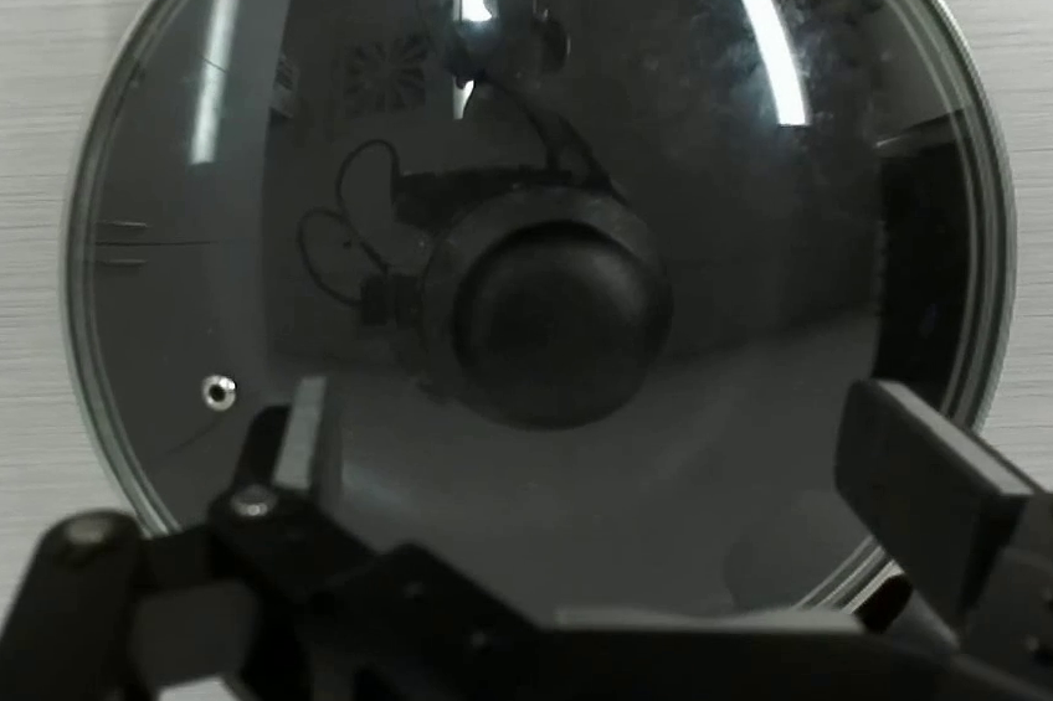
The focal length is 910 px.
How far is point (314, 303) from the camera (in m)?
0.243
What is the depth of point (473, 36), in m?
0.228
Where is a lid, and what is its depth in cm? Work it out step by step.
Position in the image: (543, 161)
Opposite edges: (68, 237), (1008, 237)
Span in the image = 1008 − 68 = 940 px
Real span ≈ 24.6 cm
Distance from the camera = focal length × real span / span in the image = 910 × 24.6 / 940 = 23.8 cm
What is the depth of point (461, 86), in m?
0.231
